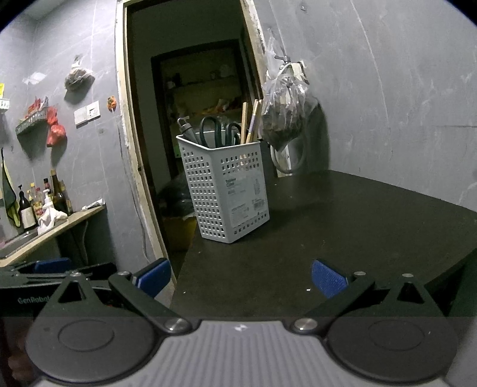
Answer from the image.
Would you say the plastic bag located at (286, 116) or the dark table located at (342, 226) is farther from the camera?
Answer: The plastic bag.
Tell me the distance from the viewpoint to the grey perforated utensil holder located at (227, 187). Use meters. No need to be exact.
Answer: About 0.31 meters.
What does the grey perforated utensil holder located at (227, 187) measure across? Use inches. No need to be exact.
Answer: About 5 inches.
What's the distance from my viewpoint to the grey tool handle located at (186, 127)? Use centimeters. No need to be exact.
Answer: About 32 centimeters.
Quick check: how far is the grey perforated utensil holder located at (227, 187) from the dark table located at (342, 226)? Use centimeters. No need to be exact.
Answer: About 18 centimeters.
